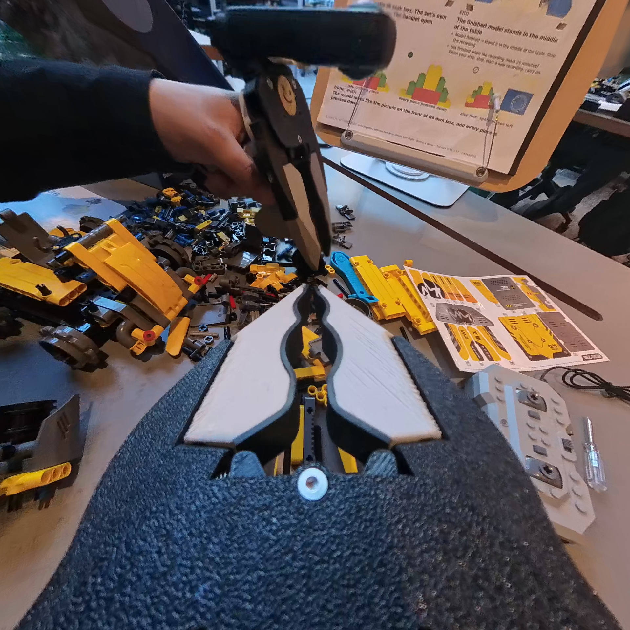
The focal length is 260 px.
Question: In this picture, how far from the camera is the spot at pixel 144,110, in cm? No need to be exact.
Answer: 20 cm.

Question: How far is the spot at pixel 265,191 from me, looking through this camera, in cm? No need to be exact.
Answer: 23 cm.

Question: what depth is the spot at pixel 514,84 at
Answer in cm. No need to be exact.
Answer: 34 cm.

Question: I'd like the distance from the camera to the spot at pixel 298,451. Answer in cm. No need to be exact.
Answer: 18 cm.

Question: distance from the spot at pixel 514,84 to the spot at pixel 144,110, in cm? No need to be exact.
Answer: 43 cm.

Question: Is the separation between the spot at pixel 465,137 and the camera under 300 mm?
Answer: No.

